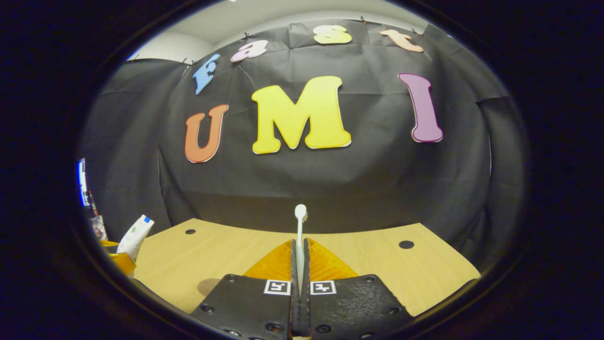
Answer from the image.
How far off is the black cloth wall at [377, 188] from whoever took this picture? Round it.
46 cm
Work out how far the point at [261, 132] is from the camera's viewpoint. Round it.
53 cm
Give me the range from the camera to the point at [229, 84]. Round it.
55 cm
At what distance from the camera does the point at [283, 262] appear? Round it.
10 cm
